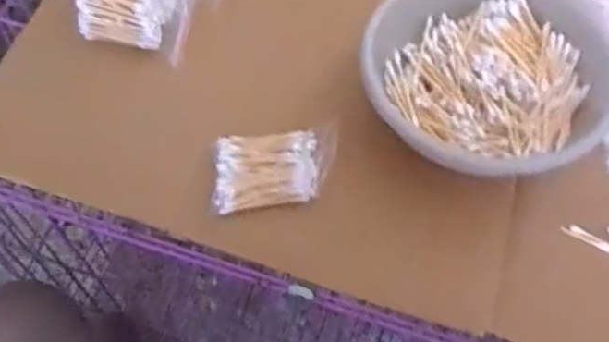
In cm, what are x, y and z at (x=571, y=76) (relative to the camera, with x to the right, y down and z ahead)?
(21.1, -7.5, 52.9)

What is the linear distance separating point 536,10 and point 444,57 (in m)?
0.085

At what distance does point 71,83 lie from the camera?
2.031 ft

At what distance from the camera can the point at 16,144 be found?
0.600 meters

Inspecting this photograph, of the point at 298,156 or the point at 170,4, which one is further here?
the point at 170,4

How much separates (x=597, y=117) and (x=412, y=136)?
13.2 centimetres

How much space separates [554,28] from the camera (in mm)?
543

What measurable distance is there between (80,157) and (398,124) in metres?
0.328

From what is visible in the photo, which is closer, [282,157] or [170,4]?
[282,157]

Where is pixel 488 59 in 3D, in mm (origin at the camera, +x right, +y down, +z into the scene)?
(146, -88, 526)

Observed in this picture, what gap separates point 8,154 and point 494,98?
1.432 ft

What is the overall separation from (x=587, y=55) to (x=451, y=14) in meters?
0.113

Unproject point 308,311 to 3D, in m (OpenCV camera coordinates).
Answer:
(0.005, 0.224, 1.042)

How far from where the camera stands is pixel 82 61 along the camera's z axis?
61.7 centimetres

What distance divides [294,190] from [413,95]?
5.06 inches

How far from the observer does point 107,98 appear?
0.645 metres

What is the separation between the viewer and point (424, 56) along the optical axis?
1.824 ft

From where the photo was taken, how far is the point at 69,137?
2.082 ft

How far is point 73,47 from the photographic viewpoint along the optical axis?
1.991 ft

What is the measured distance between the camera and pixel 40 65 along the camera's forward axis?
0.592 meters
